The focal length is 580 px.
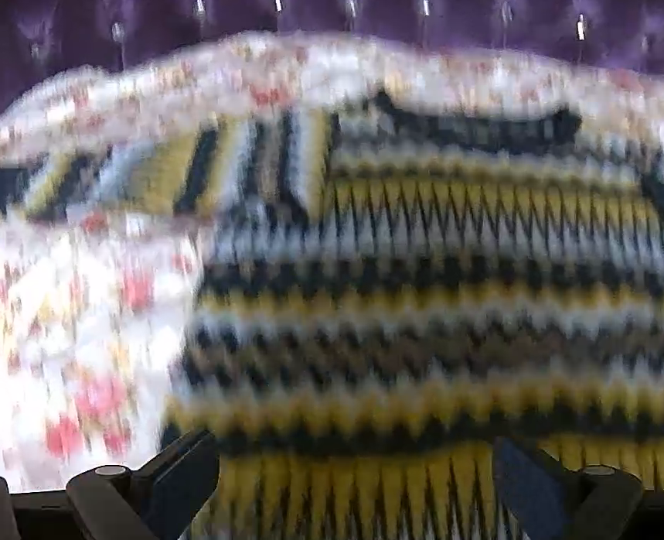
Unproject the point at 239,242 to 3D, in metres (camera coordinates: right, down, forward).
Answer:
(-0.058, -0.017, 0.356)

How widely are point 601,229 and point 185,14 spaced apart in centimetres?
54.9

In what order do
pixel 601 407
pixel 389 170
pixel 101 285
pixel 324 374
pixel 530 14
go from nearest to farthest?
1. pixel 601 407
2. pixel 324 374
3. pixel 101 285
4. pixel 389 170
5. pixel 530 14

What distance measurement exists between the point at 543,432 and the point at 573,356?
0.169ft

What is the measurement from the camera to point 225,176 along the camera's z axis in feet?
1.245

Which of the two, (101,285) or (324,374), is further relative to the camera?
(101,285)

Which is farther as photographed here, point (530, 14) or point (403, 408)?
point (530, 14)

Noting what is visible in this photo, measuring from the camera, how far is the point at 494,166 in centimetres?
42.8

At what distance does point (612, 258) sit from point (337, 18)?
476 millimetres

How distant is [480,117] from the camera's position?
490 mm

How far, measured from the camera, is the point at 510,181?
413 mm

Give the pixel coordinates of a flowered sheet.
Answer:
[1,334]

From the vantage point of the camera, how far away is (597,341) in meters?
0.286

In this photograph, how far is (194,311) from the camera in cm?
31.8

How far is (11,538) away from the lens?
0.069 meters

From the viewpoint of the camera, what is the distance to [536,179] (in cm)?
41.7

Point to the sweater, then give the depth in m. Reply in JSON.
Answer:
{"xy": [480, 288], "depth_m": 0.325}

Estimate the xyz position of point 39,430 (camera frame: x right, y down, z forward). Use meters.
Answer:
(-0.154, 0.081, 0.267)

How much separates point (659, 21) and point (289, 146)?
51.0 cm
